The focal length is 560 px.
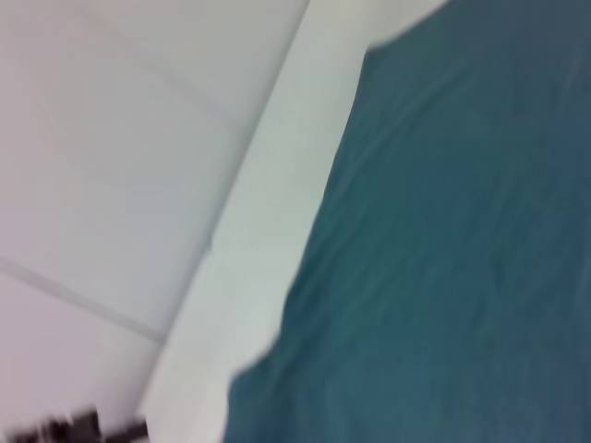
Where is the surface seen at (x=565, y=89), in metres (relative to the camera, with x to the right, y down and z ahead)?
(0.213, -0.109, 0.456)

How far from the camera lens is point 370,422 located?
448 mm

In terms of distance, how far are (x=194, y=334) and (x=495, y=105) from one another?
0.512m

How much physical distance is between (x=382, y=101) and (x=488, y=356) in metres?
0.384

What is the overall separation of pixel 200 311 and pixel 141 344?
0.370ft

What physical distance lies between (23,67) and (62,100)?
2.59 inches

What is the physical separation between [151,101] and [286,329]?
0.498m

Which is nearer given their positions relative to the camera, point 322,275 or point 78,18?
point 322,275

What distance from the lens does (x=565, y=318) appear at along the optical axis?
0.357m

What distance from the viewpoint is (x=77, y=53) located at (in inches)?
33.62

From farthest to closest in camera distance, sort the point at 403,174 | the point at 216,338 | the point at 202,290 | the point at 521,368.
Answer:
the point at 202,290, the point at 216,338, the point at 403,174, the point at 521,368

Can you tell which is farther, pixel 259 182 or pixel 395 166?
pixel 259 182

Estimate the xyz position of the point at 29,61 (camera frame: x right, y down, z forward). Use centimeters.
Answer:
(-39.3, -23.5, 81.6)

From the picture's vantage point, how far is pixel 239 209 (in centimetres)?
89.4

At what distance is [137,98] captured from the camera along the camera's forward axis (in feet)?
2.947

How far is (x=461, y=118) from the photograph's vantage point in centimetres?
54.5

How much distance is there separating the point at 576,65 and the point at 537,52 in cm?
5.4

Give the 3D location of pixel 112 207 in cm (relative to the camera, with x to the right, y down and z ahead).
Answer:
(-28.8, -2.5, 85.6)

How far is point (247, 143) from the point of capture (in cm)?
100.1

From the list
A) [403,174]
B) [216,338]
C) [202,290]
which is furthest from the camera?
[202,290]

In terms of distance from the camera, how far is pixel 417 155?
1.875 ft

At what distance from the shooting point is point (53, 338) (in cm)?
78.4

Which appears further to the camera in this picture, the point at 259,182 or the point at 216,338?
the point at 259,182
